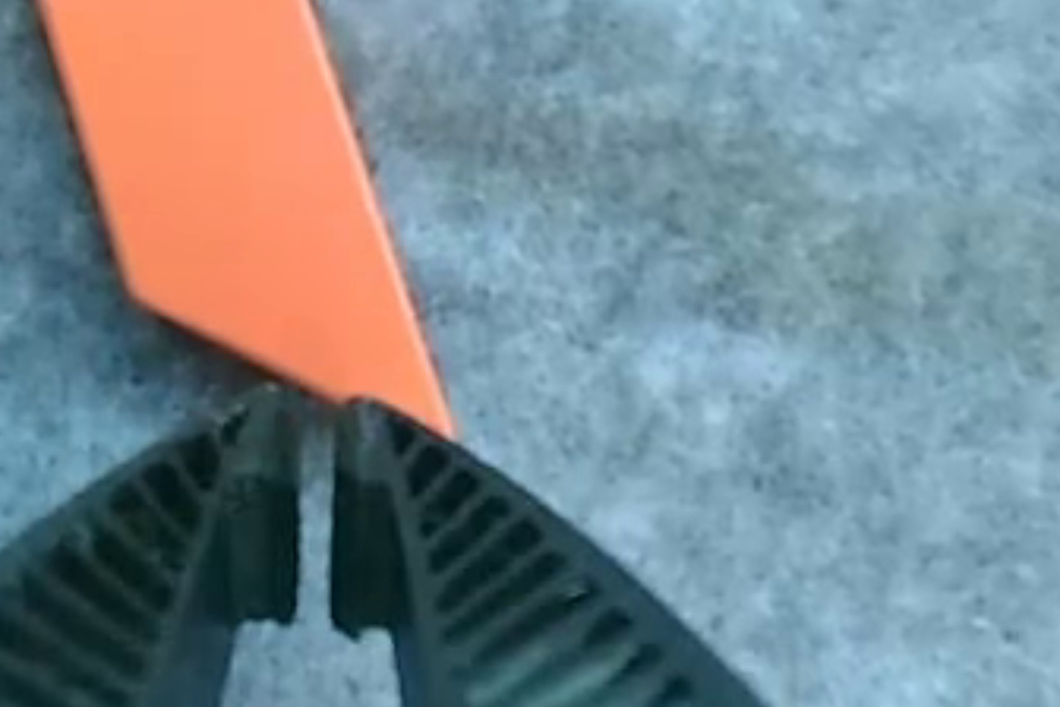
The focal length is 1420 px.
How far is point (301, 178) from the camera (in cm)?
13.6
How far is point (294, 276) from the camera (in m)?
0.135
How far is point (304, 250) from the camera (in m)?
0.135
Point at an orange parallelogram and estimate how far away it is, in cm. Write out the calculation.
Pixel: (194, 61)
Opposite edges: (95, 183), (343, 99)
Apparent size = √((343 - 95)² + (183 - 99)²) = 262 px
Physical size ≈ 2.5 cm
Depth = focal length · physical size / apparent size = 1420 · 2.5 / 262 = 13.5 cm
